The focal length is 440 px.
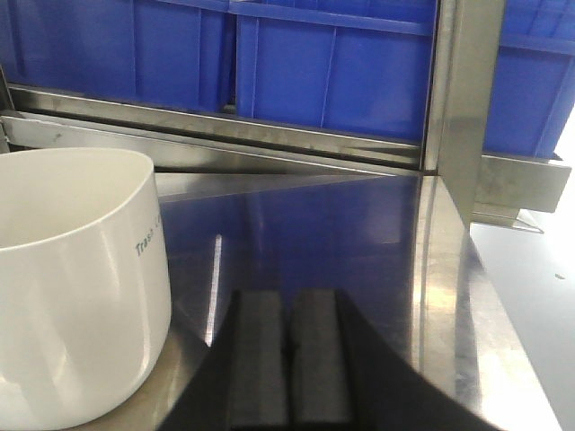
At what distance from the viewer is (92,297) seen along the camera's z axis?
20.1 centimetres

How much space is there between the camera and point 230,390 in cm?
7.6

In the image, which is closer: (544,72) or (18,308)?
(18,308)

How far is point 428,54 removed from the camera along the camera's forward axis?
531 mm

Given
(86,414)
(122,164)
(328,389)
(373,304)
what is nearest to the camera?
(328,389)

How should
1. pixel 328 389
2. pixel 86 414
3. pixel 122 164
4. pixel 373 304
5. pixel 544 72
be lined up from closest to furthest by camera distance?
pixel 328 389, pixel 86 414, pixel 122 164, pixel 373 304, pixel 544 72

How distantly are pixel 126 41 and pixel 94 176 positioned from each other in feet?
1.388

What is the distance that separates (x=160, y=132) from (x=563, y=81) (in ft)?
1.630

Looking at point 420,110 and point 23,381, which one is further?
point 420,110

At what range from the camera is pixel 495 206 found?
0.603 meters

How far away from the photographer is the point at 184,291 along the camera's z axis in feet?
1.036

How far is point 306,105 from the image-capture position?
0.585 metres

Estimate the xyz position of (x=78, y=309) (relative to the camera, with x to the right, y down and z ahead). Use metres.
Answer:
(-0.092, 0.048, 0.198)

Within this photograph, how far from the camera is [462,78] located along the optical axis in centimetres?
49.6

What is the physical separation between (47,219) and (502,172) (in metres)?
0.525

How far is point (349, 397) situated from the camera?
0.254 feet

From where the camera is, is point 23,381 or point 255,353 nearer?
point 255,353

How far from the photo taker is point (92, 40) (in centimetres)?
63.1

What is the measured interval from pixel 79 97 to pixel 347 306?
589mm

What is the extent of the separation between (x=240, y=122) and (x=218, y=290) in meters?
0.302

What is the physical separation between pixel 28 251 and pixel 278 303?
0.405 feet

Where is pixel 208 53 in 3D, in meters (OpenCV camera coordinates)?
(-0.110, -0.207, 0.621)

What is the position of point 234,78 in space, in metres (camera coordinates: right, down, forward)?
(-0.080, -0.183, 0.663)
